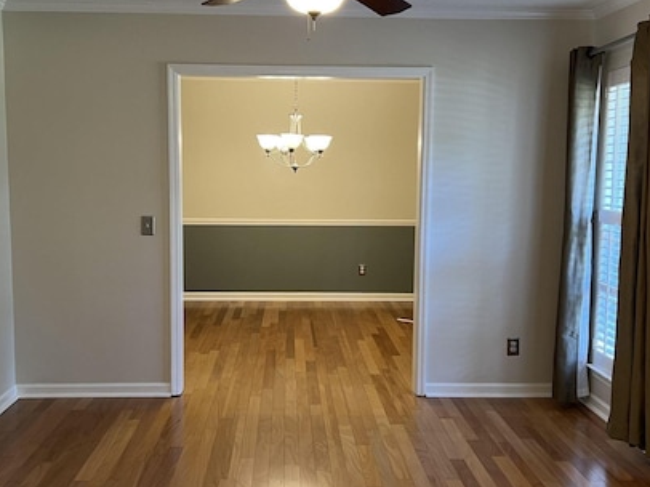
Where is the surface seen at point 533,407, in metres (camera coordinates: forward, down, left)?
(3.95, 1.00, -1.27)

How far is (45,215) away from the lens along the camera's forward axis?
3.82 metres

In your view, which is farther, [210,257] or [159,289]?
[210,257]

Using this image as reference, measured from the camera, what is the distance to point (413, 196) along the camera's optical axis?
7011 mm

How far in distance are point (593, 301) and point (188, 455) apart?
2472mm

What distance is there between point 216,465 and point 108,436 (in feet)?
2.34

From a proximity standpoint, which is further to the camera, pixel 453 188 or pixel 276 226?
pixel 276 226

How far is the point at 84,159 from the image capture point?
380 cm

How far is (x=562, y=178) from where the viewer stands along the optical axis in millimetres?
4012

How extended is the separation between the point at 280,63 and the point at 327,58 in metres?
0.28

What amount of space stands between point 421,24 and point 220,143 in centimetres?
350

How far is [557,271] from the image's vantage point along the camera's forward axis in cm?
407

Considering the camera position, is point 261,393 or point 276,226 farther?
point 276,226

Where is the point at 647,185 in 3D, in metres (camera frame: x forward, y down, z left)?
(2.99, -0.27, -1.47)

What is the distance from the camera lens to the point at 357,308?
678cm

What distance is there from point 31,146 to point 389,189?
13.4 feet

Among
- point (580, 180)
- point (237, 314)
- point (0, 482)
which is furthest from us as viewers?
point (237, 314)

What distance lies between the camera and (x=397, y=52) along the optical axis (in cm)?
389

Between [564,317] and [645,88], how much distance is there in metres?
1.46

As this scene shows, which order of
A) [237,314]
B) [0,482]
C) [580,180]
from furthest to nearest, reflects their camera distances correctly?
[237,314]
[580,180]
[0,482]

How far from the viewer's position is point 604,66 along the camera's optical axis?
3723mm

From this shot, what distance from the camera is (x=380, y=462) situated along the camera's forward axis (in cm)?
313

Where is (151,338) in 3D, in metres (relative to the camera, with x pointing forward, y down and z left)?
(3.98, 0.60, 1.09)
